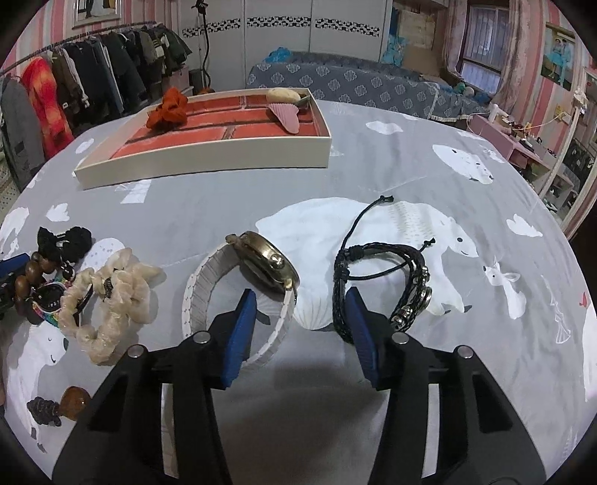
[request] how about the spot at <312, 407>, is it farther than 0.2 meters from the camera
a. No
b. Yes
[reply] a.
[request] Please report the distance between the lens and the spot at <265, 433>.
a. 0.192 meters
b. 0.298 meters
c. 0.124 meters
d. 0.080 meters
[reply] d.
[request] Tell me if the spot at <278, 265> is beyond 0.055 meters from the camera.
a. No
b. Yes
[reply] b.
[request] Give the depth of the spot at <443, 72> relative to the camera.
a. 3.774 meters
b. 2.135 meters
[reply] b.
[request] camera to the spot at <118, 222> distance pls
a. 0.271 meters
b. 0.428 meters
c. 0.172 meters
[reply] c.
